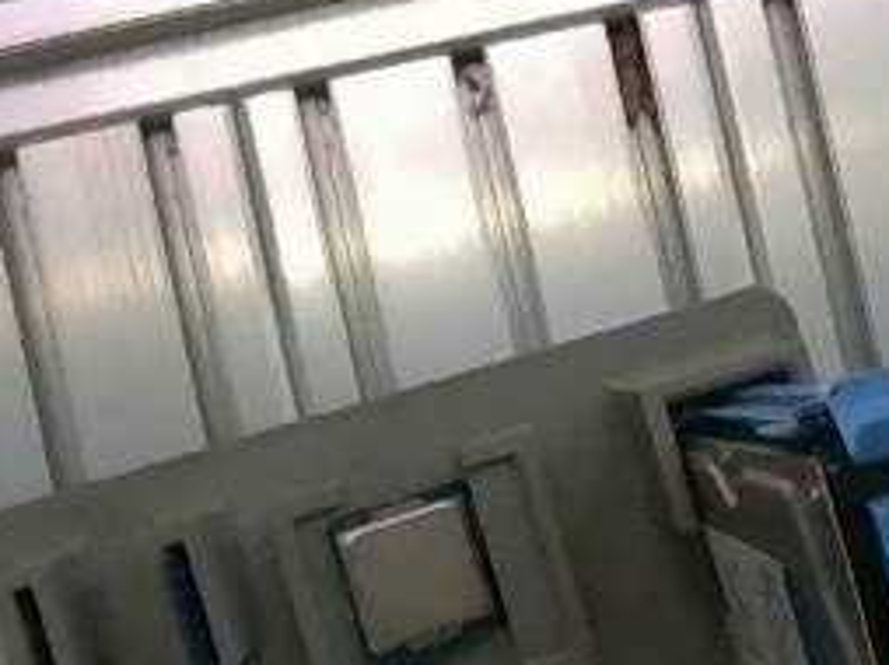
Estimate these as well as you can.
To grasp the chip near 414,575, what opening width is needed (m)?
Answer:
Roughly 0.03 m.
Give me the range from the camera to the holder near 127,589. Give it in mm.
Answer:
Roughly 335 mm.
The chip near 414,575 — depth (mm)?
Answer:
Roughly 328 mm.
